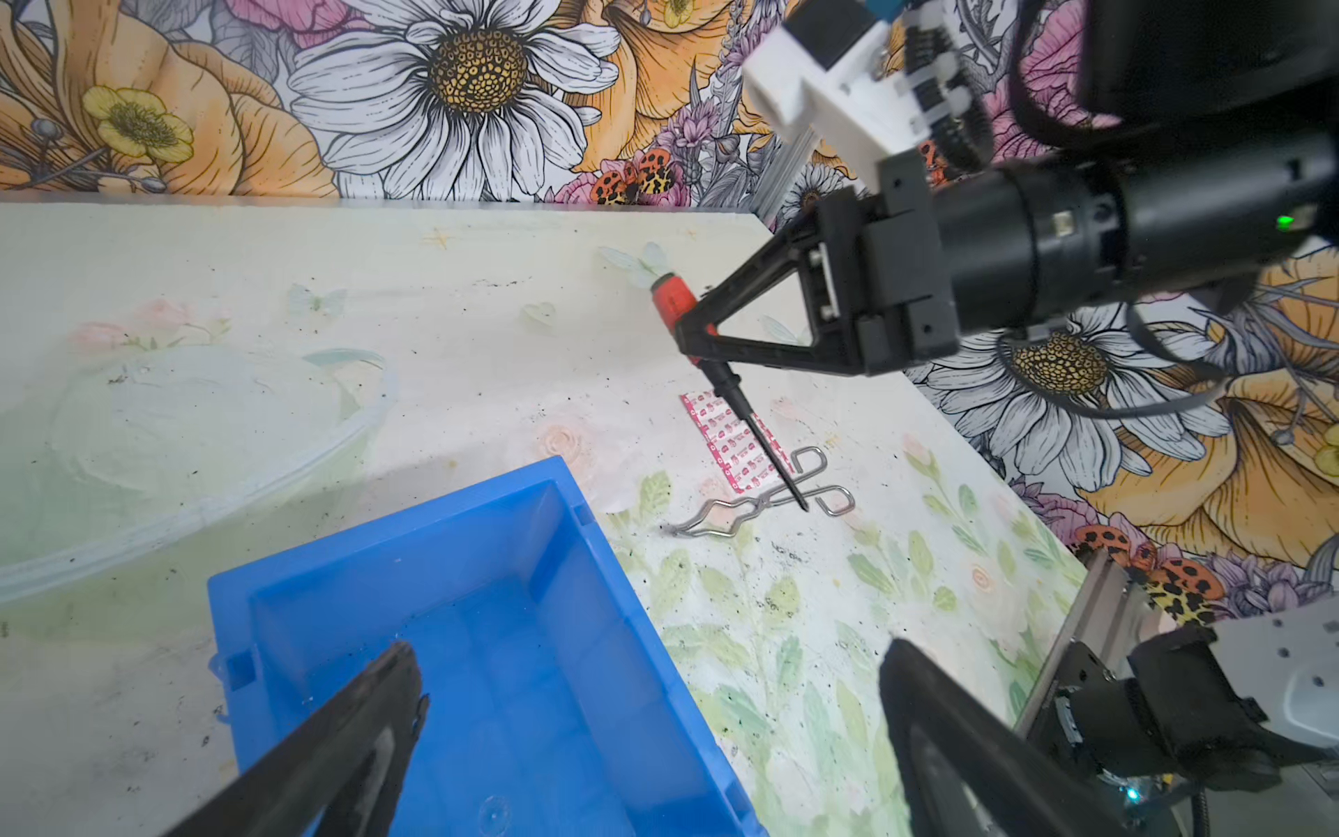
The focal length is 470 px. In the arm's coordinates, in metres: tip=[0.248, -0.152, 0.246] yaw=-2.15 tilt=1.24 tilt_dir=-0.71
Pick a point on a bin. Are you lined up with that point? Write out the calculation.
Bin: at (471, 579)
Going straight down, the gripper lands at: (498, 802)
Offset right in the image ≈ -0.040 m
Offset up in the image ≈ 0.098 m
Image right, in the arm's axes = (cos(yaw), sin(yaw)) = (cos(-2.15), sin(-2.15)) = (-0.547, -0.837)
Image up, in the arm's axes = (-sin(yaw), cos(yaw)) = (0.837, -0.547)
Move = offset right × image right + offset up × image up = -0.040 × (-0.547, -0.837) + 0.098 × (0.837, -0.547) = (0.104, -0.020) m
Target = tip + move = (0.248, -0.152) + (0.104, -0.020) = (0.352, -0.172) m
Length of the move = √(0.104² + (-0.020)²) = 0.106 m
Lined up (within 0.02 m)? 0.106 ≥ 0.02, so no
